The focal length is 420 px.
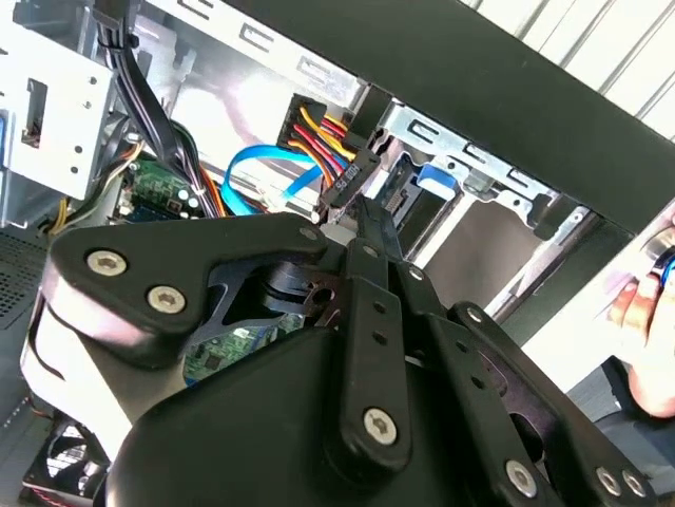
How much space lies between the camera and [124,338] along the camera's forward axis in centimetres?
6.9

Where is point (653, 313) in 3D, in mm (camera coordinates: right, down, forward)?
(287, 57, 374)

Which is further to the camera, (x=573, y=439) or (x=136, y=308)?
(x=573, y=439)

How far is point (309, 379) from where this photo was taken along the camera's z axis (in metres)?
0.078

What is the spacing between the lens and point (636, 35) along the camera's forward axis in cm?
29.2

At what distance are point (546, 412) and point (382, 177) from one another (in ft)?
0.404

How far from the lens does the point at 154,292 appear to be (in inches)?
2.90

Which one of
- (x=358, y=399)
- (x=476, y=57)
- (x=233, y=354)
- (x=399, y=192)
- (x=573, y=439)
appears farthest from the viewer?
(x=233, y=354)

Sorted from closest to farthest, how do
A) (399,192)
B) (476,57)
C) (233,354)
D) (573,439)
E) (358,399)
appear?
(358,399) < (573,439) < (476,57) < (399,192) < (233,354)

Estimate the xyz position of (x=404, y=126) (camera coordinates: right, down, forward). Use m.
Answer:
(0.026, -0.047, 0.159)

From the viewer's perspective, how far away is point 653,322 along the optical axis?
0.372 metres

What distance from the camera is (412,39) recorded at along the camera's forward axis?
13.9 centimetres

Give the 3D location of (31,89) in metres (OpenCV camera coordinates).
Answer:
(-0.118, -0.062, 0.160)

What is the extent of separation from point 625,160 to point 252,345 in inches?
14.11

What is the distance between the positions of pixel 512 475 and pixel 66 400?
79 mm

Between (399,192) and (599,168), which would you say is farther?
(399,192)

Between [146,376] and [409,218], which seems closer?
[146,376]

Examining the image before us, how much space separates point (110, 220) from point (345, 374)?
327mm

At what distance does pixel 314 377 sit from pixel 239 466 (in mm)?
24

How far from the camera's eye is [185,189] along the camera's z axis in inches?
13.30

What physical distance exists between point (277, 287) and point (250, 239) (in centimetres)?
1.9

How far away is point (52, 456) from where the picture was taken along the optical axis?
1.115ft

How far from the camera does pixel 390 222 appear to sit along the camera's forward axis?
0.522ft
